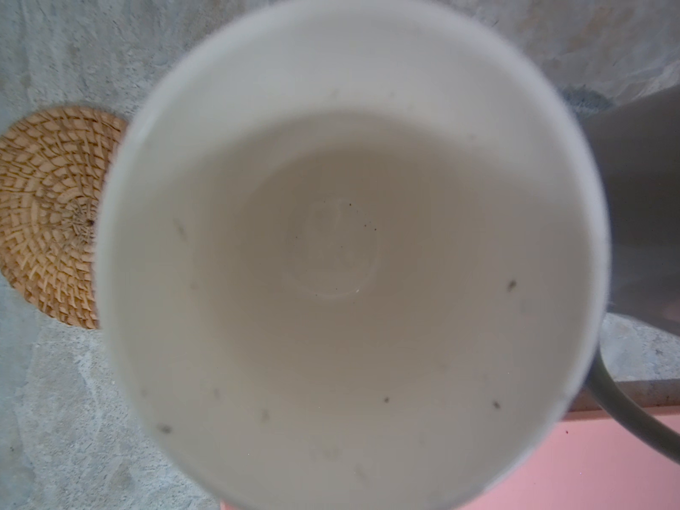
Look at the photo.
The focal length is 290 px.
far object point (590, 467) vs point (129, 483):
Point (590, 467).
d(point (318, 464), point (94, 91)):
188 mm.
foreground pick, point (318, 464) vs point (91, 67):
Point (318, 464).
